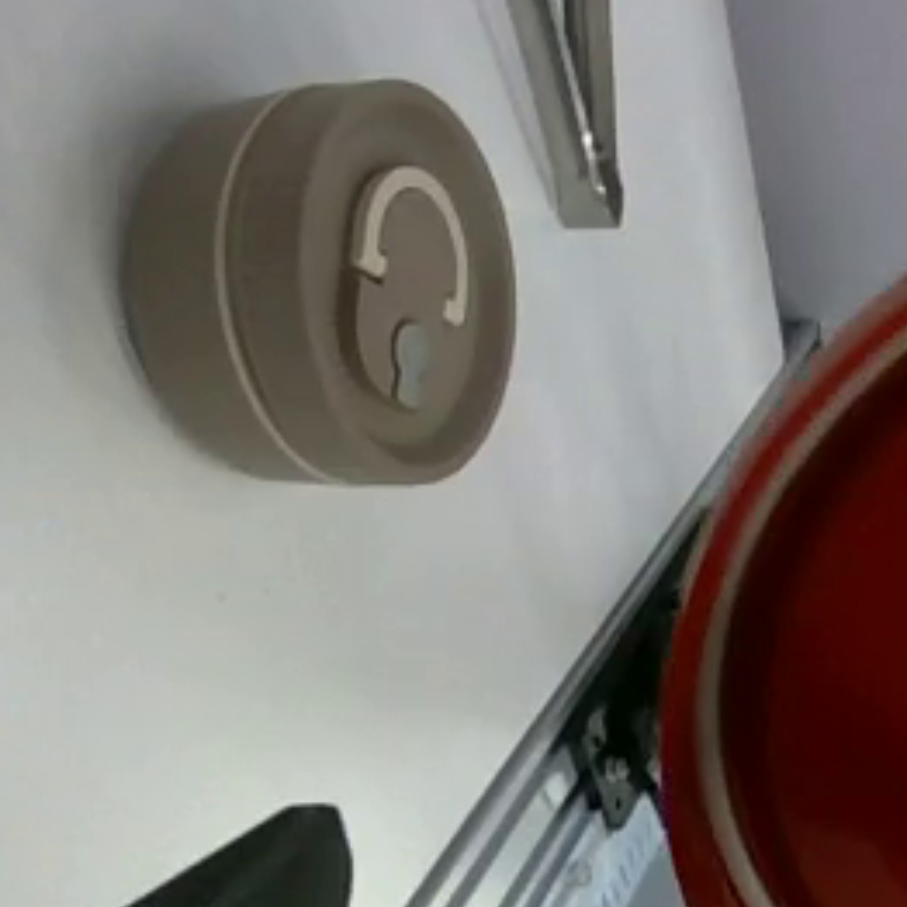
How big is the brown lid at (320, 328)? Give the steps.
Real size ≈ 10.6 cm
Opposite edges: (320, 88), (320, 479)
Size in pixels = 479 − 88 = 391 px
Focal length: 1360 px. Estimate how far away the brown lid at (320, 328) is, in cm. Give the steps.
Depth = focal length × real size ÷ size in pixels = 1360 × 10.6 ÷ 391 = 36.9 cm
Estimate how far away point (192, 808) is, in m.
0.41
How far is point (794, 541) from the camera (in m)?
0.15
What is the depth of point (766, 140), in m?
0.83
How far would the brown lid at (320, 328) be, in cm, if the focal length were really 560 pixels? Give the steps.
Depth = focal length × real size ÷ size in pixels = 560 × 10.6 ÷ 391 = 15.2 cm
